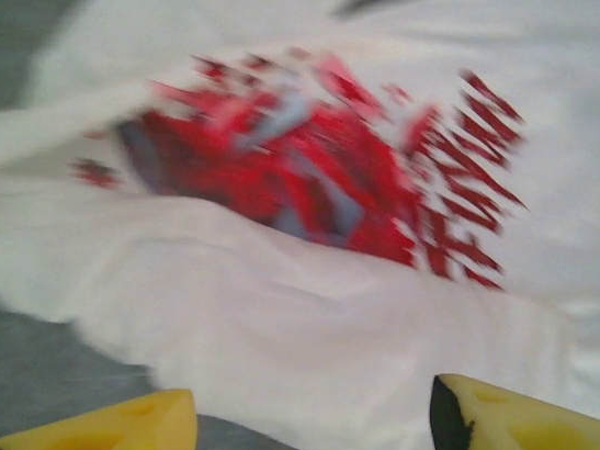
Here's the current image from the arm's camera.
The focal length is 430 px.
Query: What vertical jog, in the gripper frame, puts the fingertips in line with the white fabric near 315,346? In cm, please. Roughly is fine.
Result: 11 cm down
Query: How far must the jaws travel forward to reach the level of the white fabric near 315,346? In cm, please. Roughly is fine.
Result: about 15 cm
